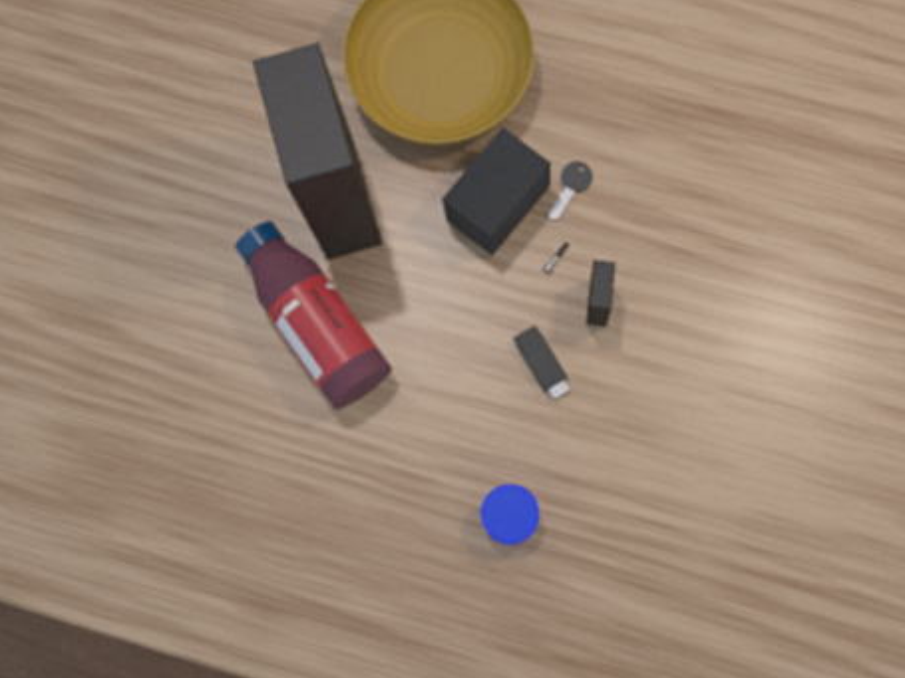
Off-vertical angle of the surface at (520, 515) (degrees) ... 90°
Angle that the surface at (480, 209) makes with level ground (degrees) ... 1°
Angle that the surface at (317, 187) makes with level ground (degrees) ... 90°
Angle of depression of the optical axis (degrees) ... 78°
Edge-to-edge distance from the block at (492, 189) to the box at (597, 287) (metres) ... 0.06 metres
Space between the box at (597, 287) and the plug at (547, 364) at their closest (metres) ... 0.03 metres
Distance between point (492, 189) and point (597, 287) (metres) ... 0.09 metres
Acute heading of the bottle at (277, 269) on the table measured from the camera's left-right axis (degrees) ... 54°
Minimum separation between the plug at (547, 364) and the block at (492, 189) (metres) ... 0.06 metres
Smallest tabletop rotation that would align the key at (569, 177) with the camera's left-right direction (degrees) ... 50°
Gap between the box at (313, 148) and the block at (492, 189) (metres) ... 0.04 metres
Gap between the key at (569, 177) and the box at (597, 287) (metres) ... 0.05 metres
